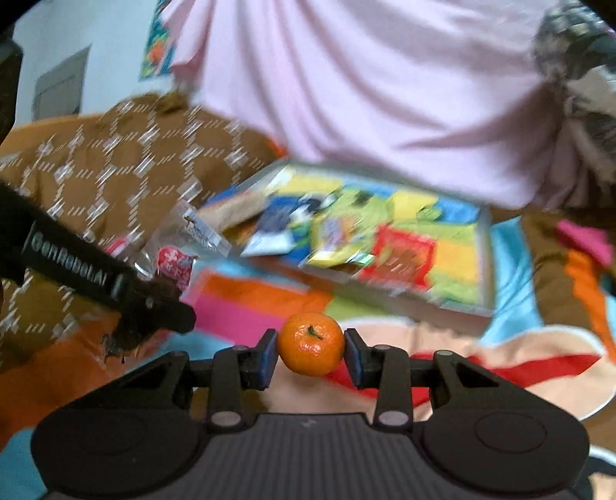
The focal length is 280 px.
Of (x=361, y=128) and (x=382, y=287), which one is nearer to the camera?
(x=382, y=287)

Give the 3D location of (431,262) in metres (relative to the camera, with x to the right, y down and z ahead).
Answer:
(0.141, -0.006, 0.312)

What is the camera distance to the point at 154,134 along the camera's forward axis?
38.3 cm

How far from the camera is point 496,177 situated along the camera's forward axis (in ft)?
1.353

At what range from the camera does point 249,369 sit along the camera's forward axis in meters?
0.093

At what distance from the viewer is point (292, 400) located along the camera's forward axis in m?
0.209

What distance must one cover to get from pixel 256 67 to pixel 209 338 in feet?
1.676

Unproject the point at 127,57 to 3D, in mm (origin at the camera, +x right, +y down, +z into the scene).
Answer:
(-634, -729, 629)

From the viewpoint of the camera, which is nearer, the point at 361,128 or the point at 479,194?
the point at 479,194

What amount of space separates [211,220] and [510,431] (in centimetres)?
29.5

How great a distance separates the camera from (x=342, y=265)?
0.845ft

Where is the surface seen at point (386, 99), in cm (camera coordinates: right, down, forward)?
(13.9, -30.5, 43.9)

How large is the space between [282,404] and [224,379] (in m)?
0.152

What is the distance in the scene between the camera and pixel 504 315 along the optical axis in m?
0.250

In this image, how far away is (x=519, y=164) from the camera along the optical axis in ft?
1.320

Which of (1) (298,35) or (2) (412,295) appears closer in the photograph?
(2) (412,295)

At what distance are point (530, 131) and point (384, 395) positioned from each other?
23.31 inches

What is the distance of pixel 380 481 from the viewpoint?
0.038 metres

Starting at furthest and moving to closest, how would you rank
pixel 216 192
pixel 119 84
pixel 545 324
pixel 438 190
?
pixel 119 84 > pixel 438 190 > pixel 216 192 > pixel 545 324

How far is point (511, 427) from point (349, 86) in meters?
0.567

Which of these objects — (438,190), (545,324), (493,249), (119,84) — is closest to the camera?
(545,324)

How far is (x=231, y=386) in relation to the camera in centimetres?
7.1

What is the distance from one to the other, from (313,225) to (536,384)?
27.1 cm
